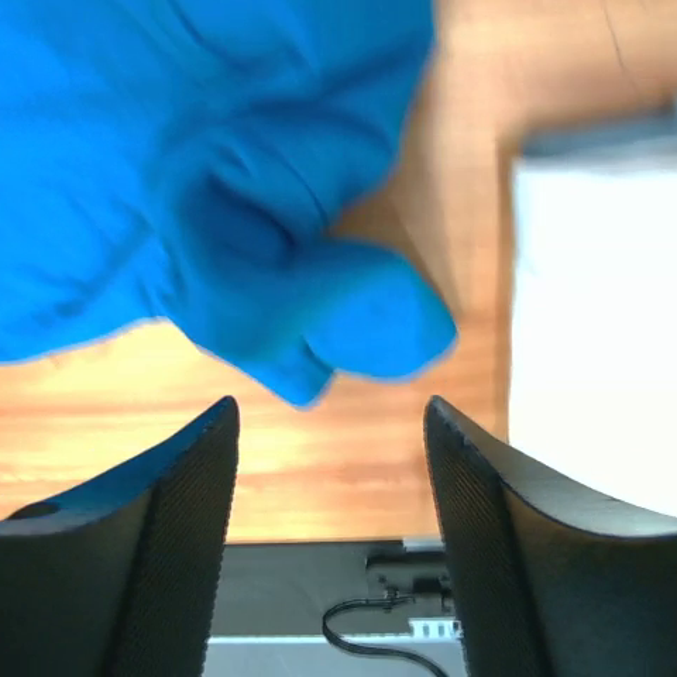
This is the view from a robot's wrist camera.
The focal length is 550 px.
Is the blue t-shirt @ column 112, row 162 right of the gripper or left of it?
Left
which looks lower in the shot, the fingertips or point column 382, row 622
Point column 382, row 622
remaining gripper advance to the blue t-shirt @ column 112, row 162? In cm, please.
9.7 cm
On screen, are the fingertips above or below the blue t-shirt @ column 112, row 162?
Below
